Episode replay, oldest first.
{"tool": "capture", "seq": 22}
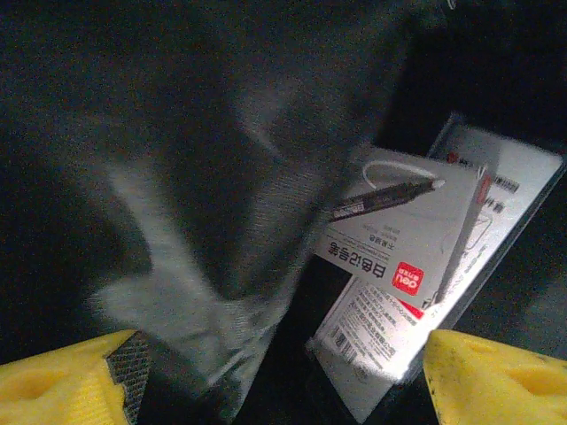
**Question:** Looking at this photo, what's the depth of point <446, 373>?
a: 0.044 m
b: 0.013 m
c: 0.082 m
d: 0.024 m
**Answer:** c: 0.082 m

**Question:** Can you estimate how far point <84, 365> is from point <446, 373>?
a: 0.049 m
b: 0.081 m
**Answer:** b: 0.081 m

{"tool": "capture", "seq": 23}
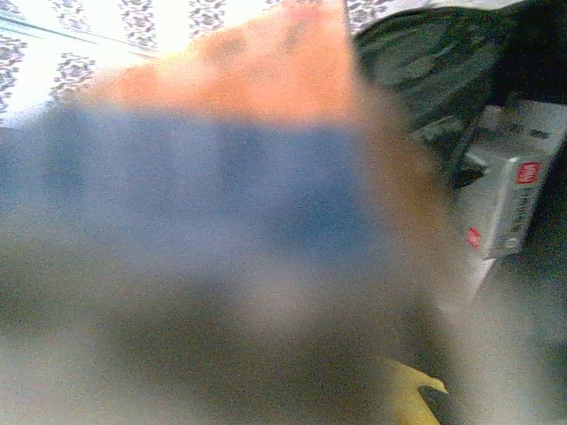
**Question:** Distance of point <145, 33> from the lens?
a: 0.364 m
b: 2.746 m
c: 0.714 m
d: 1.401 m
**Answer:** c: 0.714 m

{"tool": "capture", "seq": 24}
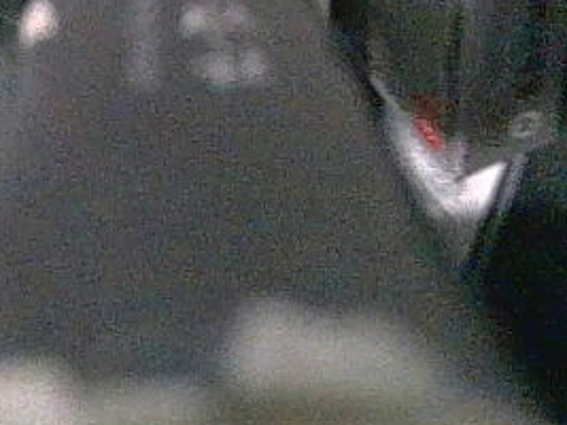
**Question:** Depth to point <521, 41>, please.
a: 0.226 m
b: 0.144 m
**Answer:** a: 0.226 m

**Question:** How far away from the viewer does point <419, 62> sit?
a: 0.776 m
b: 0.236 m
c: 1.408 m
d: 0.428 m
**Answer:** b: 0.236 m

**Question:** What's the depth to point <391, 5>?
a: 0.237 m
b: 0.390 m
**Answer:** a: 0.237 m

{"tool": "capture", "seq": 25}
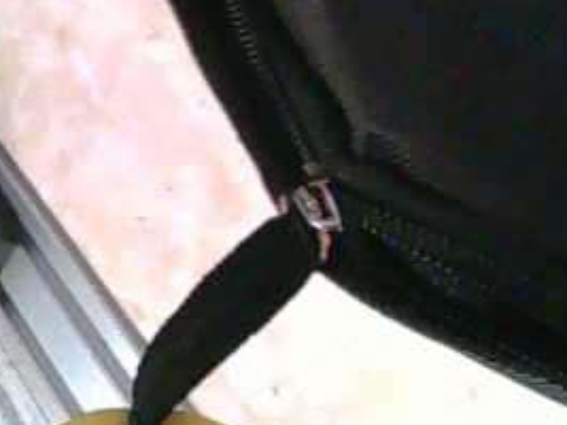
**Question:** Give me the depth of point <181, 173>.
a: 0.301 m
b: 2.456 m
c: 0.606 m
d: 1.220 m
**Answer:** a: 0.301 m

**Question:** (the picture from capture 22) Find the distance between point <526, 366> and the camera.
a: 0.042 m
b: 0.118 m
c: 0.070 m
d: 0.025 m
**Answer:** c: 0.070 m

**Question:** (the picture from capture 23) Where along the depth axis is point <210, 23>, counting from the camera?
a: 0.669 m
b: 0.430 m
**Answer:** a: 0.669 m

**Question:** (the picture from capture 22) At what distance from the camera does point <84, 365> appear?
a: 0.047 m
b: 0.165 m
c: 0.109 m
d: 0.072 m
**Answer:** d: 0.072 m

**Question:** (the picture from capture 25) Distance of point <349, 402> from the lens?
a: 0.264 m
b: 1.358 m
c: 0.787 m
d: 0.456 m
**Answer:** a: 0.264 m

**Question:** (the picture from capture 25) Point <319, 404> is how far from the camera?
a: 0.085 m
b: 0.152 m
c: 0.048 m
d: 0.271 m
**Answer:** d: 0.271 m

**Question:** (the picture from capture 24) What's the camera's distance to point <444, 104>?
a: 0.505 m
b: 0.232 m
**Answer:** b: 0.232 m

